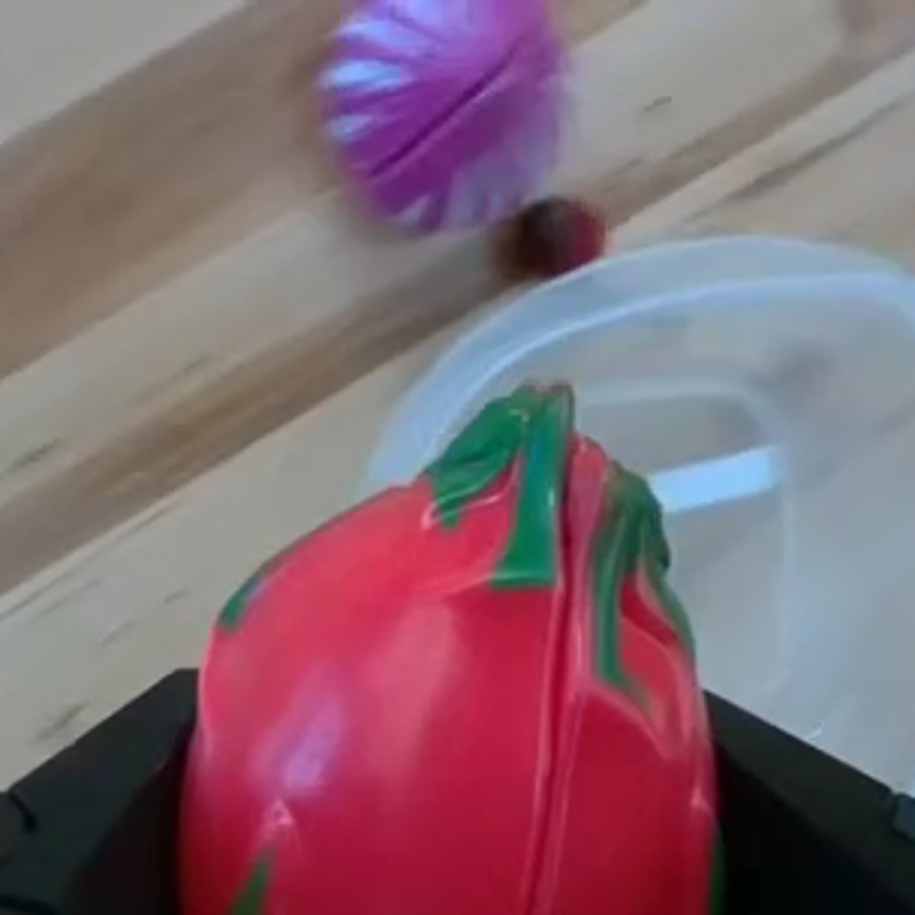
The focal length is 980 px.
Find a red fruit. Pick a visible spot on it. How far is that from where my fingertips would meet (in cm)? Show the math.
Where the fingertips would meet: at (438, 721), depth ≈ 11.0 cm
Red fruit: at (449, 802), depth ≈ 7.3 cm
Forward = object depth − fingertip depth = 7.3 − 11.0 = -3.7 cm
Right of the fingertips ≈ -0.3 cm
Down from the fingertips ≈ 0.0 cm
Straight-line distance = √(forward² + right² + down²) = √((-3.7)² + (-0.3)² + 0.0²) = 3.7 cm
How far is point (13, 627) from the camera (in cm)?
24.6
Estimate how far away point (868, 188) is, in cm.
26.3
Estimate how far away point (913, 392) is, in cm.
28.4
